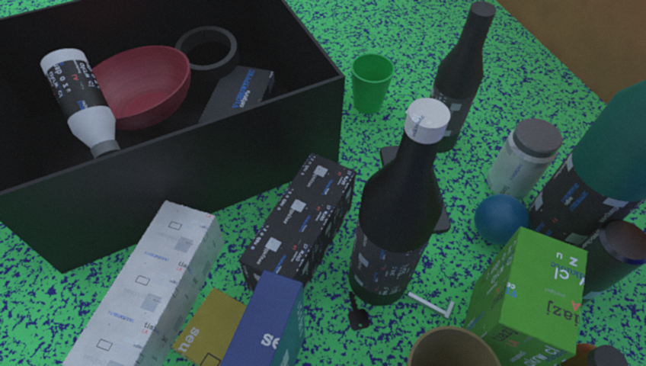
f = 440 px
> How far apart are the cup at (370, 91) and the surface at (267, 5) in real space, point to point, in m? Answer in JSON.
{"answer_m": 0.209}
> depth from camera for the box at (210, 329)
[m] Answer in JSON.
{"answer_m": 0.494}
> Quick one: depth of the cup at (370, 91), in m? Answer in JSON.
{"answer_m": 0.675}
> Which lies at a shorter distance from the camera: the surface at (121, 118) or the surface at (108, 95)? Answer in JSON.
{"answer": "surface at (121, 118)"}
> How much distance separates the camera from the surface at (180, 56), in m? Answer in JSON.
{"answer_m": 0.630}
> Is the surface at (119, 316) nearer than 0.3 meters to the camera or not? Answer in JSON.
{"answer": false}
